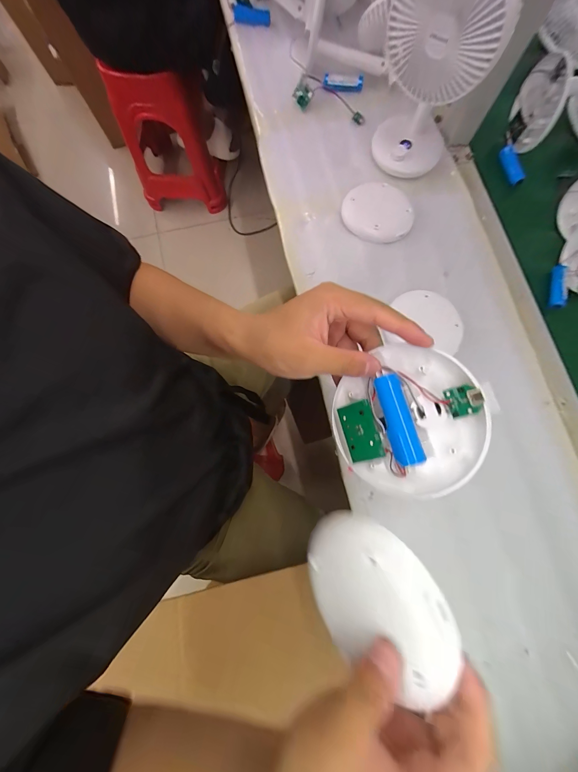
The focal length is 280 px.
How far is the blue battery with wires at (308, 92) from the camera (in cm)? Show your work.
Edges: (293, 92), (360, 92)
Actual size ≈ 11.1 cm
Size in the image = 360 − 293 = 67 px
Distance from the camera = focal length × actual size ÷ size in the image = 280 × 11.1 ÷ 67 = 46.4 cm
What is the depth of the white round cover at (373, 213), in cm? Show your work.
Edges: (340, 213), (414, 214)
Actual size ≈ 10.9 cm
Size in the image = √((414 − 340)² + (214 − 213)²) = 74 px
Distance from the camera = focal length × actual size ÷ size in the image = 280 × 10.9 ÷ 74 = 41.2 cm
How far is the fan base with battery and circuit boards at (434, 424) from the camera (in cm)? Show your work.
Edges: (331, 421), (491, 421)
Actual size ≈ 11.8 cm
Size in the image = 491 − 331 = 160 px
Distance from the camera = focal length × actual size ÷ size in the image = 280 × 11.8 ÷ 160 = 20.6 cm
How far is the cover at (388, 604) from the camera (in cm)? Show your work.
Edges: (321, 519), (446, 704)
Actual size ≈ 14.3 cm
Size in the image = √((446 − 321)² + (704 − 519)²) = 223 px
Distance from the camera = focal length × actual size ÷ size in the image = 280 × 14.3 ÷ 223 = 18.0 cm
